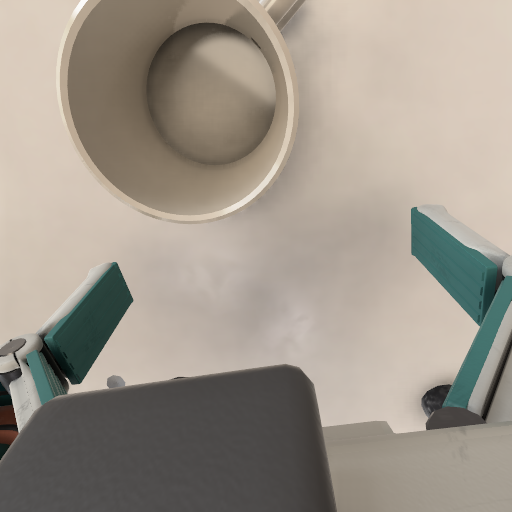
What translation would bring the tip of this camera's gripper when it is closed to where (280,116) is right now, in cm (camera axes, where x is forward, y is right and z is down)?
(-0.8, 0.9, -6.7)

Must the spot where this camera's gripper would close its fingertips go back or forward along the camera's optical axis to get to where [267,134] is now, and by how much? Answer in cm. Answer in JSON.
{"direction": "forward", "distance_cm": 3.9}

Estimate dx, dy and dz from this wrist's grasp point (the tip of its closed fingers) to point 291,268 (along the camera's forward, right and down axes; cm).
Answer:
(9.5, 2.5, 0.9)

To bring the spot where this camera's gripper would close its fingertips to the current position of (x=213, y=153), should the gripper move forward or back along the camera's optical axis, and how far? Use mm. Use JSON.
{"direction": "forward", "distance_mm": 51}

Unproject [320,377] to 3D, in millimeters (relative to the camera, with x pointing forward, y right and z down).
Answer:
(319, 59, 112)

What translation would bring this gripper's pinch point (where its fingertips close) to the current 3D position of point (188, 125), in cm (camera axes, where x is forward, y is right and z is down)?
(4.3, -4.5, -8.2)

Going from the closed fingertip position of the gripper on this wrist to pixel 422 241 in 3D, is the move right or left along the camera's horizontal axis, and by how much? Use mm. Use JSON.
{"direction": "right", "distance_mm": 71}

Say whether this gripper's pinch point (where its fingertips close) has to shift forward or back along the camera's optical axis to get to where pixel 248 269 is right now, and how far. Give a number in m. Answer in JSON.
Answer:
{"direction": "forward", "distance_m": 0.096}

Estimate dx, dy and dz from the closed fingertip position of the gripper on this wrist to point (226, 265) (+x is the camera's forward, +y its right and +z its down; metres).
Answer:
(0.095, -0.026, 0.007)

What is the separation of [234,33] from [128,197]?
11.8cm

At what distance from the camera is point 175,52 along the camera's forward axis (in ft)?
0.650

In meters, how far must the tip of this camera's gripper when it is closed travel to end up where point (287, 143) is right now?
0.060

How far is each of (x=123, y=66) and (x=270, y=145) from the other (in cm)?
8.0

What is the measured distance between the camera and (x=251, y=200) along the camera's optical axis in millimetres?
143

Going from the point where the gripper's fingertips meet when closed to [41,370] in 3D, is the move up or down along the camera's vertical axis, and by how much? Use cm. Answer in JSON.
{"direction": "down", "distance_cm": 3.5}

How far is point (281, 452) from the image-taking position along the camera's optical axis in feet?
0.090

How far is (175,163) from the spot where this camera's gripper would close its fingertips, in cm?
8.3

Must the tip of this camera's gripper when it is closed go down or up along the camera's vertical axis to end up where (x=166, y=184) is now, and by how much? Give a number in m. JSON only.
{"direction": "up", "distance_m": 0.037}

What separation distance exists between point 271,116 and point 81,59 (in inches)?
4.42

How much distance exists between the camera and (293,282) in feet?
0.896
